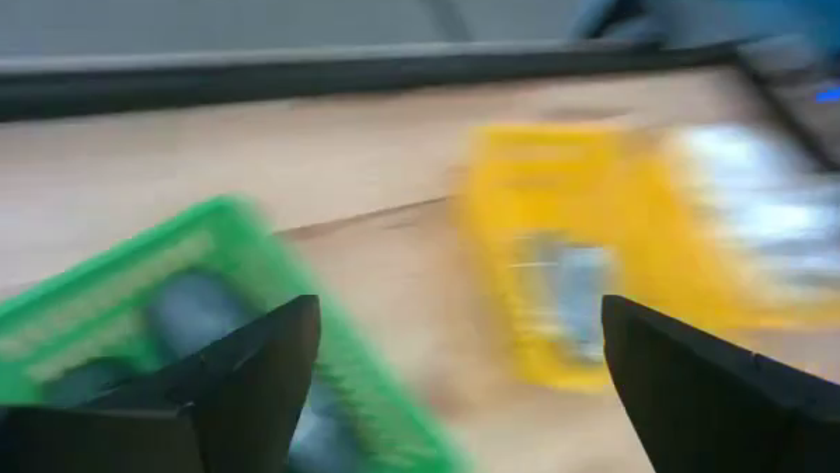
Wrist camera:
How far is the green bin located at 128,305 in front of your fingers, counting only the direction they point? Close to 6.0 centimeters.
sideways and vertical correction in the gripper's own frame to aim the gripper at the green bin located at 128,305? In the gripper's own frame, pointing the fingers straight at the green bin located at 128,305 calls for a shift of 12.8 centimeters to the left and 3.0 centimeters down.
